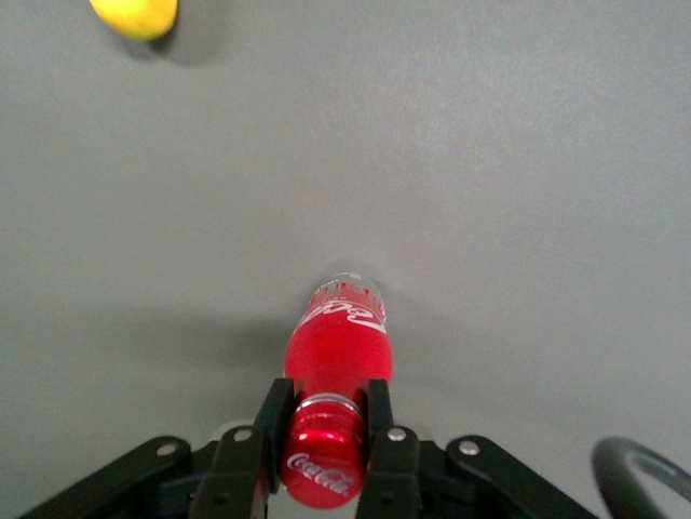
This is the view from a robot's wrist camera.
How far away does the bottle at (335, 347) sit from the point where this was shot in meters?

0.162

Looking at this photo, what's the depth of the surface at (280, 493) in meters?

0.338

Report the depth value at the surface at (243, 160). (in meters)

0.299

